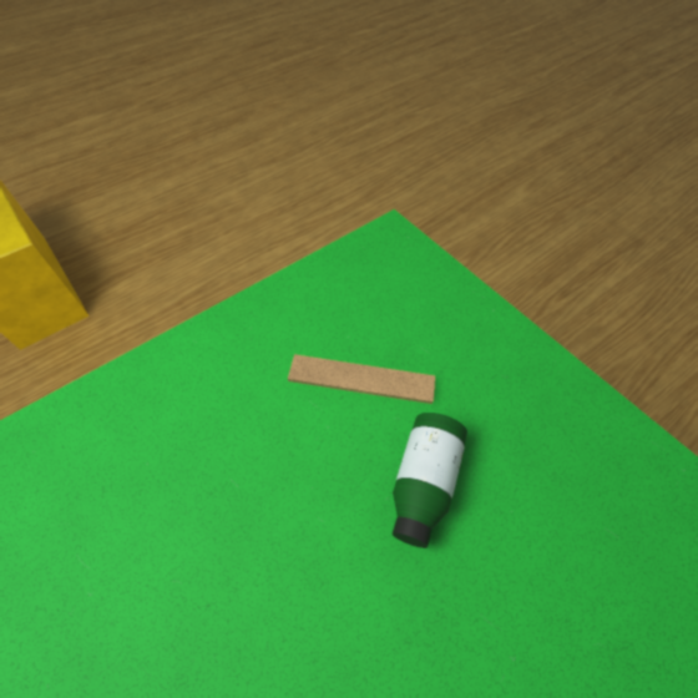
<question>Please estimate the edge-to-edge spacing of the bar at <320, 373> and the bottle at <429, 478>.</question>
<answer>3 cm</answer>
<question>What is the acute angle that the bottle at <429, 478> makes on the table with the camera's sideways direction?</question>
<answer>70°</answer>
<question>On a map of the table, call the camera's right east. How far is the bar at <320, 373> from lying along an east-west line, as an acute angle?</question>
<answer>10°</answer>
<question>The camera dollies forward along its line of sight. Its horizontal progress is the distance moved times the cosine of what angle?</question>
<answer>57°</answer>
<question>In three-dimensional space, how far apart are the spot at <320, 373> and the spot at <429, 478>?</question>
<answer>16 cm</answer>
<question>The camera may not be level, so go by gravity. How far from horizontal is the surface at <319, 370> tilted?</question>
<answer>0°</answer>
